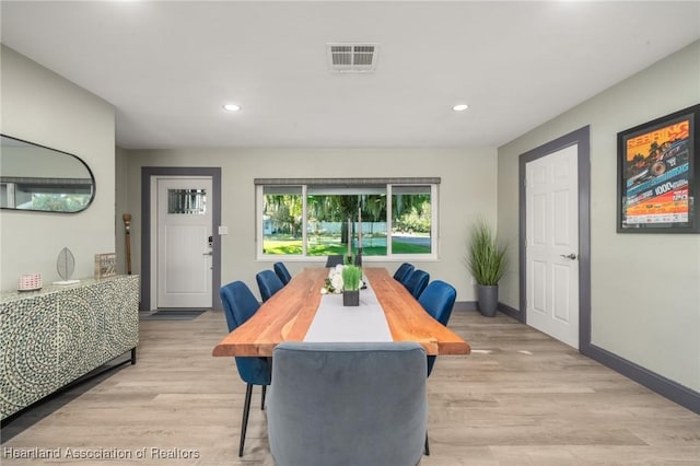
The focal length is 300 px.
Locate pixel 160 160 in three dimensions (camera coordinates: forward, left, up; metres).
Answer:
(4.47, 2.82, 1.08)

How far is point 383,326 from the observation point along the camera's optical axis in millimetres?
1419

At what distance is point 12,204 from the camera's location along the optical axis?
2.00 m

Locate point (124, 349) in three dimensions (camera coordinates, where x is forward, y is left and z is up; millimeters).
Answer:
(2561, 1926, -993)

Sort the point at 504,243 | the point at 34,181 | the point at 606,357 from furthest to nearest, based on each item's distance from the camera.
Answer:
the point at 504,243, the point at 606,357, the point at 34,181

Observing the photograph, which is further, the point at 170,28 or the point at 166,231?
the point at 166,231

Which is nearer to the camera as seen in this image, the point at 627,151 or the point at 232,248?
the point at 627,151

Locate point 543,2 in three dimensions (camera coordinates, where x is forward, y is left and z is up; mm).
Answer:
(1613, -1037, 1237)

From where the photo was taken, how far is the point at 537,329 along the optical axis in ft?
11.9

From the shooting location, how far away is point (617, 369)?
99.9 inches

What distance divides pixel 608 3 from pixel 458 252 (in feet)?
10.8

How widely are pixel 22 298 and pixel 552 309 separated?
4.55 meters

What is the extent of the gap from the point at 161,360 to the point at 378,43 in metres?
3.22

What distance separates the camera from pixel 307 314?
1.62 metres

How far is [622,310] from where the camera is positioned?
8.27 feet

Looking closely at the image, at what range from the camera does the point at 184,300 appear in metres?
4.59

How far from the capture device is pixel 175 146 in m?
4.32

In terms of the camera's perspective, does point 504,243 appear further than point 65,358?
Yes

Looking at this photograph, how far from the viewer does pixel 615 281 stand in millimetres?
2596

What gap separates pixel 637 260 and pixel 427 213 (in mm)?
2594

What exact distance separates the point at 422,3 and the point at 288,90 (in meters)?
1.35

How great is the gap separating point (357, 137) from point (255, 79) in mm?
1736

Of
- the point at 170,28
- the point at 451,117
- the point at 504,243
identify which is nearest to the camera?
the point at 170,28
